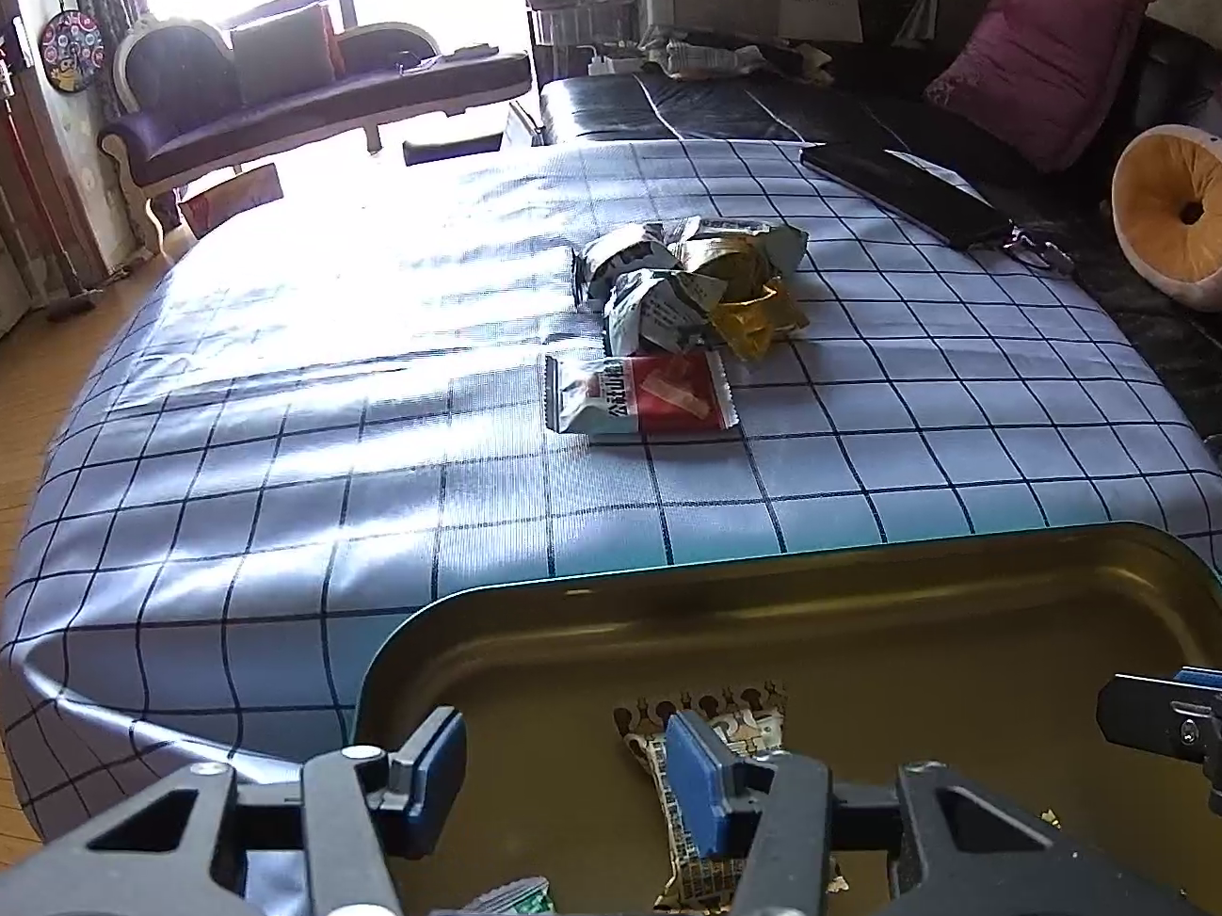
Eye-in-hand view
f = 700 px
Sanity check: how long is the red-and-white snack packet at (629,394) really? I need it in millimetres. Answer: About 79 mm, I think.
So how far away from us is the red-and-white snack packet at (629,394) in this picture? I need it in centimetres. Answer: Looks like 28.7 cm.
